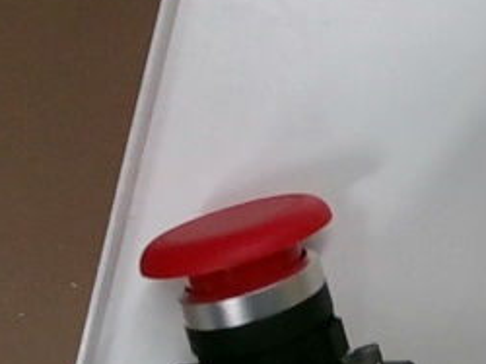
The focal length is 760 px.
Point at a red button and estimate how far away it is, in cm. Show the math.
Pixel: (232, 252)
Opposite edges: (155, 277), (329, 220)
Size in the image = √((329 - 155)² + (277 - 220)²) = 183 px
Physical size ≈ 3.6 cm
Distance = focal length × physical size / size in the image = 760 × 3.6 / 183 = 15.0 cm
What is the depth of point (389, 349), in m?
0.20
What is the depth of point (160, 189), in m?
0.19
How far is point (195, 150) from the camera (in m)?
0.19
